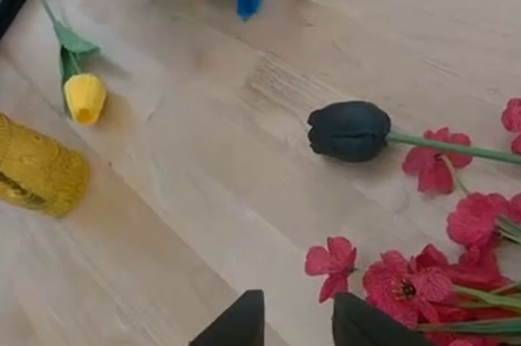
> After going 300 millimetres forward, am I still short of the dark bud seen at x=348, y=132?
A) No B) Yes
A
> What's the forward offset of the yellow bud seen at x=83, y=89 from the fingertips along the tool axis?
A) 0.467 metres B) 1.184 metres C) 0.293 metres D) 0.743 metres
C
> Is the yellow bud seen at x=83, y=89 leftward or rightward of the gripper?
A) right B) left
B
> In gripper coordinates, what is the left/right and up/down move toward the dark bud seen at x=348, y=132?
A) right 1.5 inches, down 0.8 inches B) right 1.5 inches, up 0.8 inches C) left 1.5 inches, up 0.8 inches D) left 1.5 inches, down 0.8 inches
B
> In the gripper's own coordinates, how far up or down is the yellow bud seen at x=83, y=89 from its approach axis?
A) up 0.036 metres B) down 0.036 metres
A
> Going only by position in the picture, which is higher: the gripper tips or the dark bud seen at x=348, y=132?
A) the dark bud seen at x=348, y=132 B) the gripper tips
A
